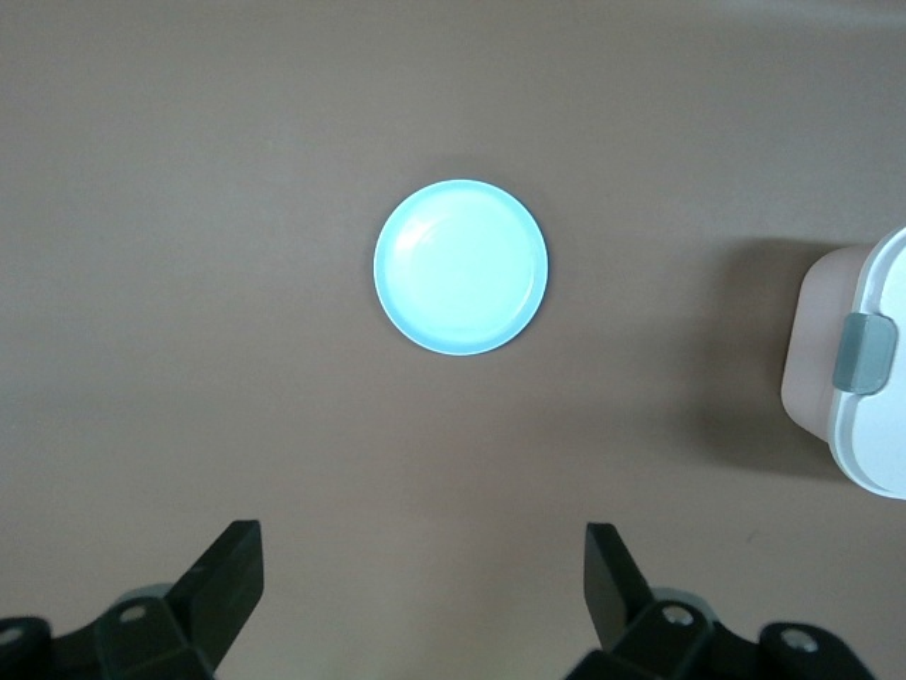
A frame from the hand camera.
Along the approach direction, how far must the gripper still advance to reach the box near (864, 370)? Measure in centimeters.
~28 cm
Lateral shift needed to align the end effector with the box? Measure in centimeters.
right 34 cm
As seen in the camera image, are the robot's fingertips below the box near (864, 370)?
yes
